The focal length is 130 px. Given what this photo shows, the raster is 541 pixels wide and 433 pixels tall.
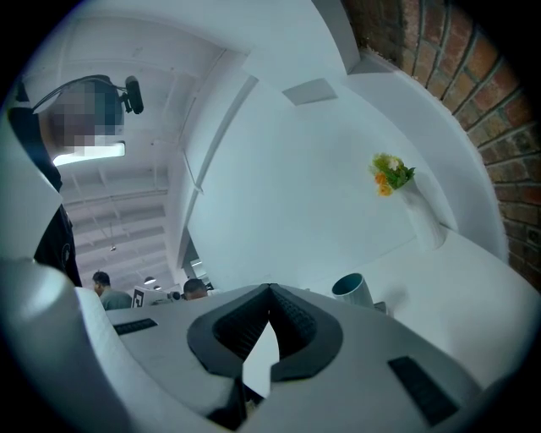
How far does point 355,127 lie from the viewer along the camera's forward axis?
0.42m

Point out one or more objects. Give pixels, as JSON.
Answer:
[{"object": "cup", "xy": [352, 289]}]

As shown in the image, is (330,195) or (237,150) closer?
(330,195)

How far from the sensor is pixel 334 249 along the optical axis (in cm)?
60.7

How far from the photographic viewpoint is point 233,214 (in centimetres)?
105.2

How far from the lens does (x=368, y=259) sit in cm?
50.6

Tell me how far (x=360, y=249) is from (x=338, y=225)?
15.7 centimetres

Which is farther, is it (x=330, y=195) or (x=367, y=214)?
(x=330, y=195)

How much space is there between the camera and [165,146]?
1.64 metres

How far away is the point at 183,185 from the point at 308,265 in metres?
1.90

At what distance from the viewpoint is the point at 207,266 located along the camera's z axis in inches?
66.67

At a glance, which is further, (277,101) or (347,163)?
(277,101)

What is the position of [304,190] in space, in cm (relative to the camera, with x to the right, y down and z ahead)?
(17.6, -14.1, 64.6)

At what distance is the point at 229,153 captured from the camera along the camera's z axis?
95.5 centimetres

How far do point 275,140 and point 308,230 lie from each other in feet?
1.82

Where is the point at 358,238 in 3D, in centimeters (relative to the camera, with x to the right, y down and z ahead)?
(41.1, 10.0, 52.4)

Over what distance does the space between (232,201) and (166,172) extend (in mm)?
2357

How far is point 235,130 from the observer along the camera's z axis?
87.3 cm
